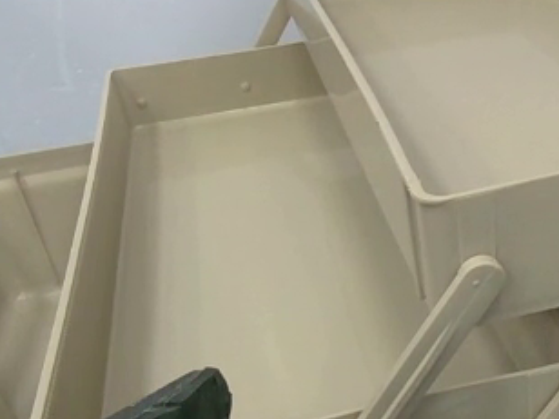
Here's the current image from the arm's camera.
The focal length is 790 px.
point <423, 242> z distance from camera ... 20.0 centimeters
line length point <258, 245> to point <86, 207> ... 7.9 centimeters
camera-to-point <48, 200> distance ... 61.1 centimeters
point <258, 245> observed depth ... 39.8 centimeters
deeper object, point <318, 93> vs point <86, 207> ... point <318, 93>
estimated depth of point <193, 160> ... 50.1 centimeters
